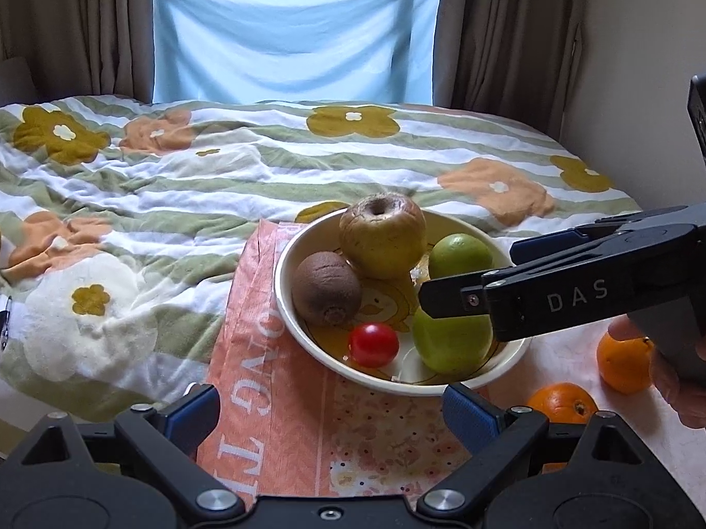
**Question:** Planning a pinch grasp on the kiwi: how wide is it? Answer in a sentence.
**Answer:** The real width of the kiwi is roughly 4.9 centimetres.

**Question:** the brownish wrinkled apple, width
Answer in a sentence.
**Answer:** A gripper closing on the brownish wrinkled apple needs an opening of about 6.6 centimetres.

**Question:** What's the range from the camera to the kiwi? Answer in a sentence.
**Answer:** The camera is separated from the kiwi by 26.3 centimetres.

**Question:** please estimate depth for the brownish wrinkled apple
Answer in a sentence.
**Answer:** The camera is separated from the brownish wrinkled apple by 27.7 centimetres.

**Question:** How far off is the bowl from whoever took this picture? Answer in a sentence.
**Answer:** The camera depth at the bowl is 30.1 centimetres.

